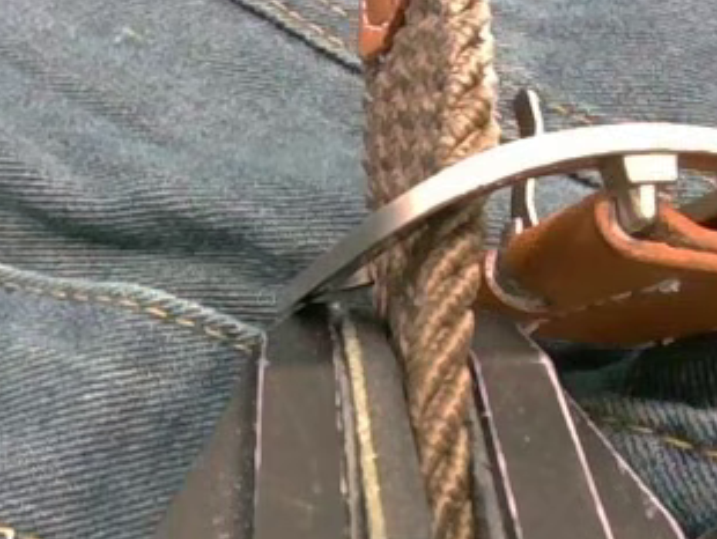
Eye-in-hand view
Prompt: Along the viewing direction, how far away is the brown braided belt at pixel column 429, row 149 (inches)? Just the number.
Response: 3

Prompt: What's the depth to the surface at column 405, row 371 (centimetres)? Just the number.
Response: 7

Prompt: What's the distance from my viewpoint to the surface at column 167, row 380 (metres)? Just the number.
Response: 0.11

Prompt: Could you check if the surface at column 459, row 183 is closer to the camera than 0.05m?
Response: nope

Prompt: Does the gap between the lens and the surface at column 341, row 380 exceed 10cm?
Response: nope

